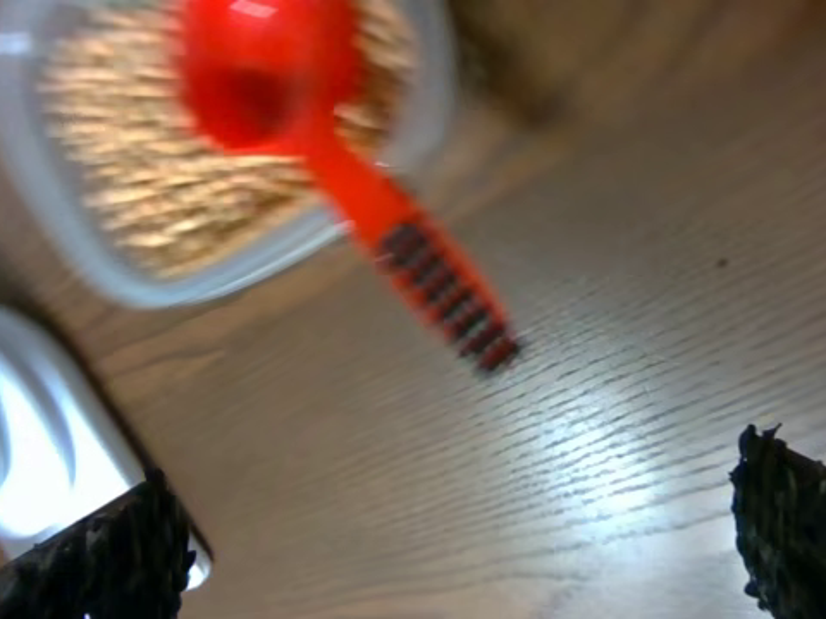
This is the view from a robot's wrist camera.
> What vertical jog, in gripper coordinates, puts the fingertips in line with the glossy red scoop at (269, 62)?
You'd move 3 in up.
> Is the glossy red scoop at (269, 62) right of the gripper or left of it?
My answer: left.
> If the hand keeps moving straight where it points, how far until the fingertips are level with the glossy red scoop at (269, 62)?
About 5 in.
